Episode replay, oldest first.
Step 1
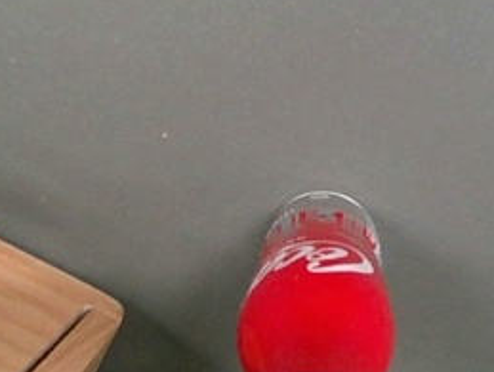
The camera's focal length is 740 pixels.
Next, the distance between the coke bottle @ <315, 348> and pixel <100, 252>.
171 millimetres

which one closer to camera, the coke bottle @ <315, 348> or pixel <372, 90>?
The coke bottle @ <315, 348>

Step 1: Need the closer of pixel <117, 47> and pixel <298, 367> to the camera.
Pixel <298, 367>

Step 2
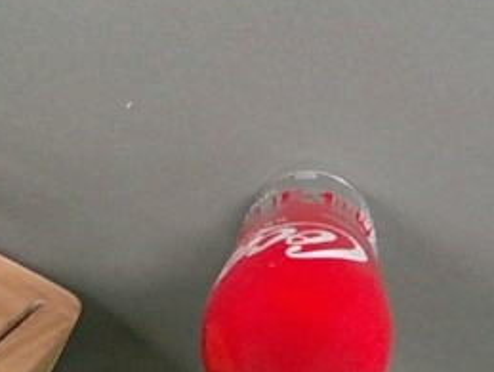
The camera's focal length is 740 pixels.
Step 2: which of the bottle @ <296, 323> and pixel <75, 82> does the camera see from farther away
Pixel <75, 82>

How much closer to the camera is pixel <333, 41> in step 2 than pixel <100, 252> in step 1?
68 millimetres

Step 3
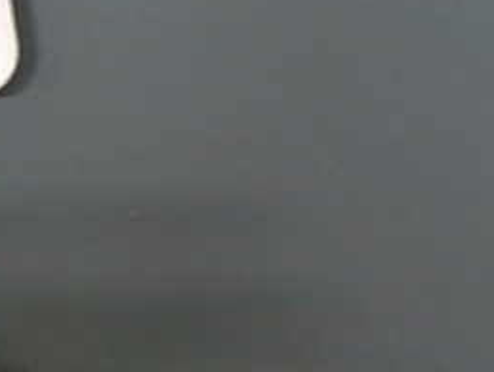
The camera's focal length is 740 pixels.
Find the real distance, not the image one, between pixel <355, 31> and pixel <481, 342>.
246 millimetres

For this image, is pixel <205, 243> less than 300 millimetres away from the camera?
No

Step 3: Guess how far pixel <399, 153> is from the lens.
505 millimetres

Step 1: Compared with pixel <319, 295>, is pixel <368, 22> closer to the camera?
No

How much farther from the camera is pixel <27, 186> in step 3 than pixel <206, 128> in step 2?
263 millimetres

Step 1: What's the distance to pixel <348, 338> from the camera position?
210 millimetres

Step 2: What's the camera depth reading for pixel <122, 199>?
305 millimetres

